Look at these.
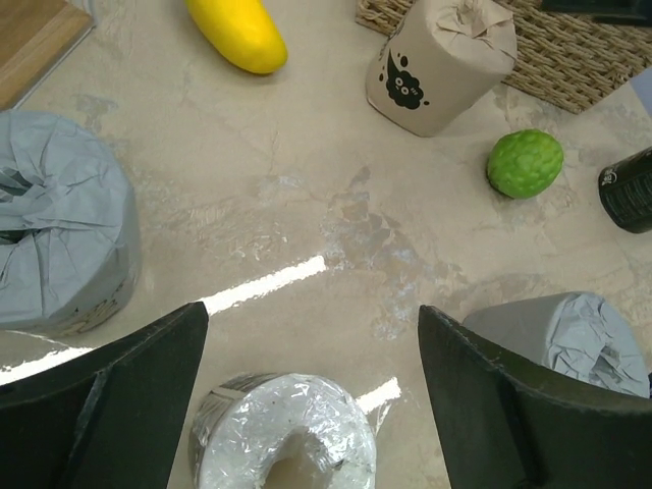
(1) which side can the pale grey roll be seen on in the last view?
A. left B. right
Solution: A.
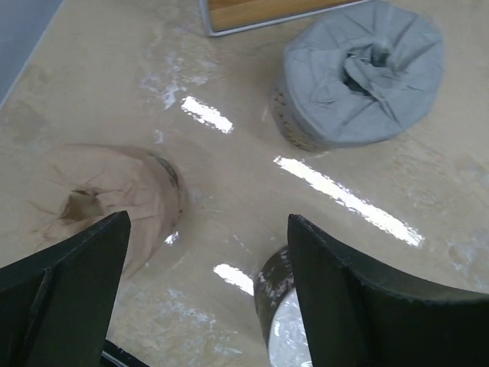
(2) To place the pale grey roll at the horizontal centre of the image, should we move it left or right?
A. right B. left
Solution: B.
